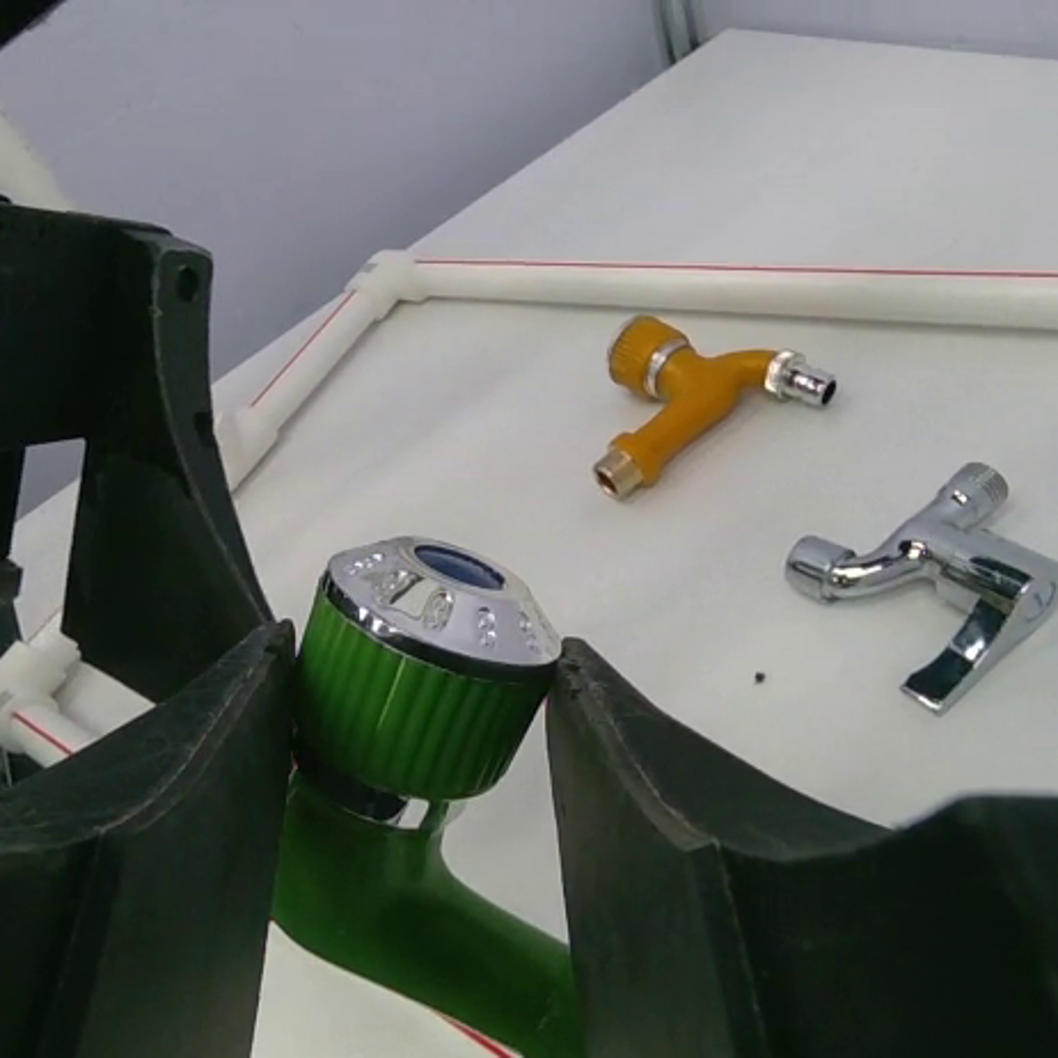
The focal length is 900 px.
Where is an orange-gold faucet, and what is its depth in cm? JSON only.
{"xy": [653, 360], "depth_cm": 43.9}
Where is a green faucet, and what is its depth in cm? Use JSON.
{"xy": [429, 651], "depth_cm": 12.2}
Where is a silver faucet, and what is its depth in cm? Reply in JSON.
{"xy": [999, 582], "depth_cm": 30.3}
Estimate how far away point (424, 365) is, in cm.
56.6
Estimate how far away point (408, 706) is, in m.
0.12
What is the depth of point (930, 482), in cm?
36.8
